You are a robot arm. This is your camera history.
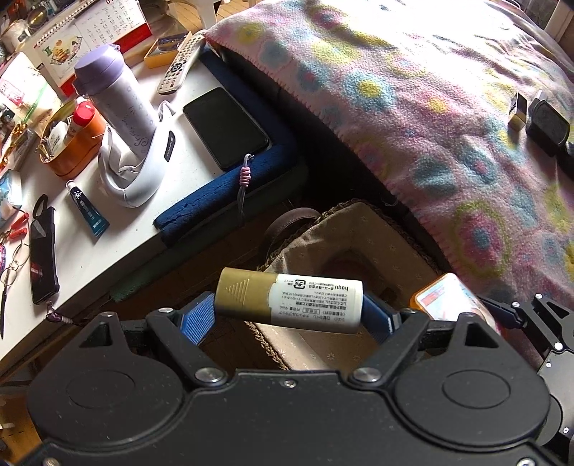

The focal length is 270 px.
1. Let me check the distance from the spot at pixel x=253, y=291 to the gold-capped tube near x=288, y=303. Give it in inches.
Around 0.8 inches.
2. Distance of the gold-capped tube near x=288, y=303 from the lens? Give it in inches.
5.1 inches or so.
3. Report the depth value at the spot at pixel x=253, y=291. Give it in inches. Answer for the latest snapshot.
Around 5.3 inches.
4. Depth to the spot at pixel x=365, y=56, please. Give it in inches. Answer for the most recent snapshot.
That's 11.2 inches.
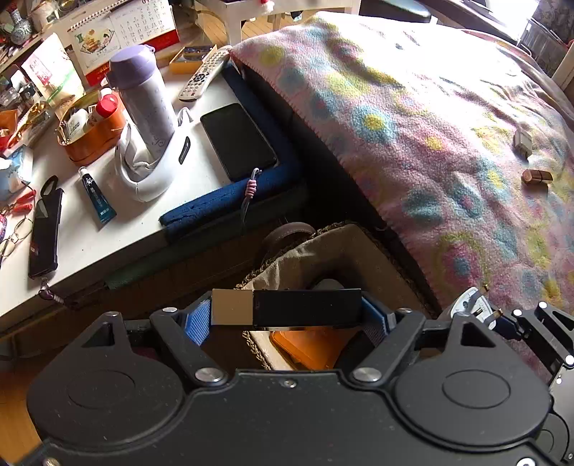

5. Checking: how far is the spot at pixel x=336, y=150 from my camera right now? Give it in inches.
Approximately 12.9 inches.
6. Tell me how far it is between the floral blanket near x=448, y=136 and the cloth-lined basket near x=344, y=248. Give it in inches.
It comes to 8.0 inches.
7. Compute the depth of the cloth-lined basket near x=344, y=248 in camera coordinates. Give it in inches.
Estimated at 13.2 inches.
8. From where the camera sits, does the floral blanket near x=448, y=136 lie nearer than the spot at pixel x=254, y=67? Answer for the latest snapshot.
Yes.
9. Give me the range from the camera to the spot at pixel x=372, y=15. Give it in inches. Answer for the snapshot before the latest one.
Its depth is about 12.3 inches.
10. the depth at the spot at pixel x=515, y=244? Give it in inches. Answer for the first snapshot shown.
It's 7.9 inches away.
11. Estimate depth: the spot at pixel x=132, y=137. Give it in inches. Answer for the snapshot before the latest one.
I'd estimate 11.8 inches.
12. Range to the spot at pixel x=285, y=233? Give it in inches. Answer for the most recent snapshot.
It's about 11.1 inches away.
